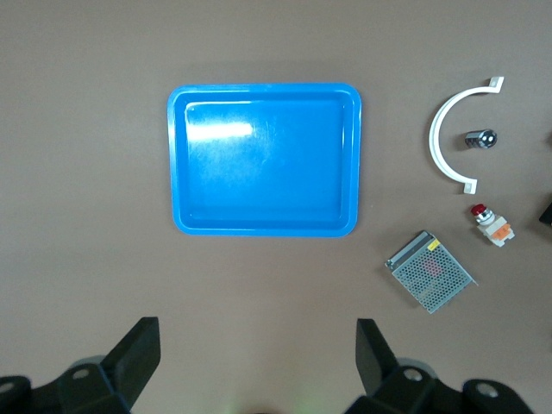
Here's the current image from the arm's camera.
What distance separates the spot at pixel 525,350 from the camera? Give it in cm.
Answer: 65.2 cm
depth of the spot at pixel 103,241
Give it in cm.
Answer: 65.8 cm
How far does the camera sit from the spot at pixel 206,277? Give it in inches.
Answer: 26.0 in
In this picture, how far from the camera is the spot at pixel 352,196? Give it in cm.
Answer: 58.7 cm
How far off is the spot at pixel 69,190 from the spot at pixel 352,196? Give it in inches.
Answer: 21.2 in
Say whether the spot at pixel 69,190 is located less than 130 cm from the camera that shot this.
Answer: yep
